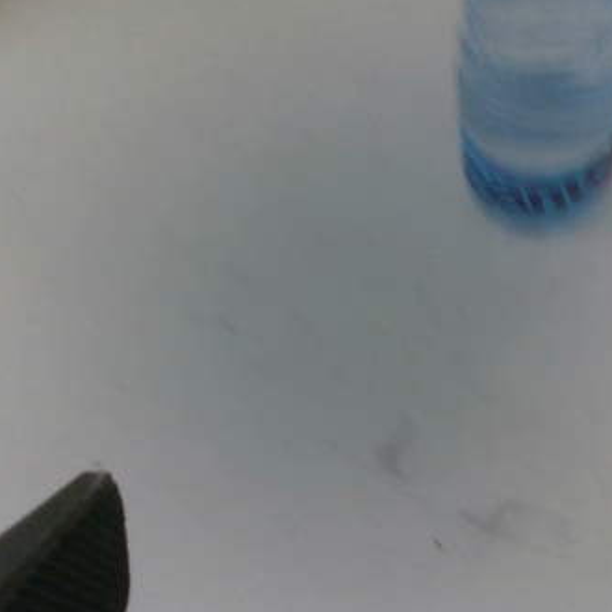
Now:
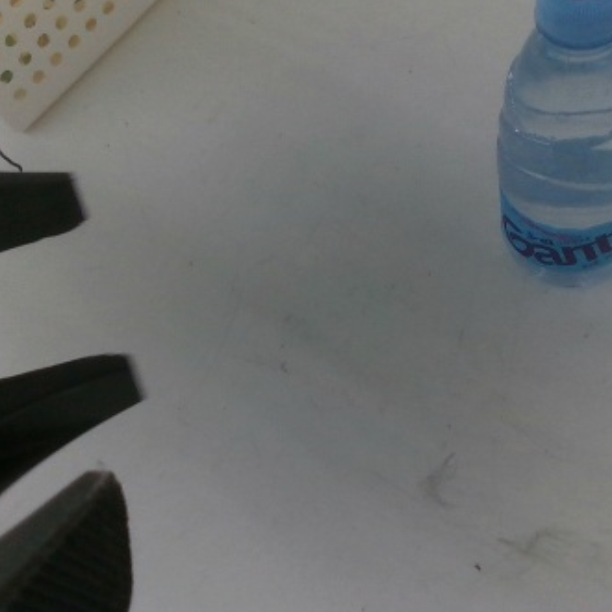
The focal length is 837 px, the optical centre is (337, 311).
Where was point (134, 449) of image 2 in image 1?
[70, 415]
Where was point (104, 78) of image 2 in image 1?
[25, 3]
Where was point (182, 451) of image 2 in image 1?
[115, 420]
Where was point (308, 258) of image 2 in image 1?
[253, 206]
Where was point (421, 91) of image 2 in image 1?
[378, 19]
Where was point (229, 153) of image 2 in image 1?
[164, 87]
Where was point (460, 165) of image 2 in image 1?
[420, 102]
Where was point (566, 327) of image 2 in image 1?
[533, 281]
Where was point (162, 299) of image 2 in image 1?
[92, 252]
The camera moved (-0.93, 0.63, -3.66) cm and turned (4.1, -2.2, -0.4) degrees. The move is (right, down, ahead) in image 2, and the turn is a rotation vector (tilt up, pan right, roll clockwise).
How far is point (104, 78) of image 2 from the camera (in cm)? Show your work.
Match in image 1: (25, 3)
Lens distortion: small
Corrected for the turn = (25, 3) rotated by (-4.1, 2.2, 0.4) degrees = (70, 71)
Shift in x = 70 - 104 = -34 px
Pixels from centre = 70 - 337 = -267 px
Depth = (focal length · move right - pixels from centre · move ahead) / shift = (837 · (-0.93) - (-267) · (-3.66)) / (-34) = (-778.41 - 977.22) / (-34) = -1755.63 / (-34) = 51.6 cm
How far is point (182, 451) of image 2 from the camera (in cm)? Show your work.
Match in image 1: (115, 420)
Lens distortion: small
Corrected for the turn = (115, 420) rotated by (-4.1, 2.2, 0.4) degrees = (146, 479)
Shift in x = 146 - 182 = -36 px
Pixels from centre = 146 - 337 = -191 px
Depth = (focal length · move right - pixels from centre · move ahead) / shift = (837 · (-0.93) - (-191) · (-3.66)) / (-36) = (-778.41 - 699.06) / (-36) = -1477.47 / (-36) = 41.0 cm
